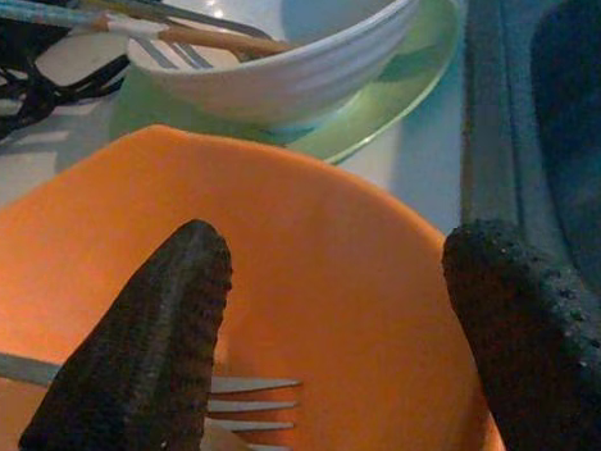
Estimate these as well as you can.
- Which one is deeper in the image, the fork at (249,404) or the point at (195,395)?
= fork at (249,404)
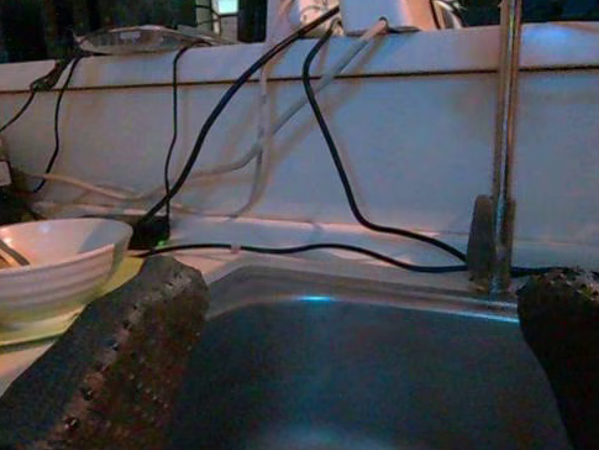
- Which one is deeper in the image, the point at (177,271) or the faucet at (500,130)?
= faucet at (500,130)
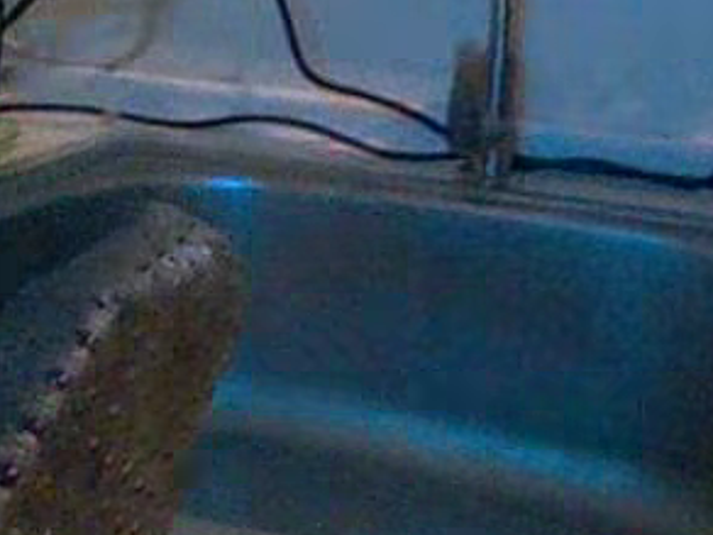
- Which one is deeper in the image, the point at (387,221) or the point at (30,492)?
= point at (387,221)
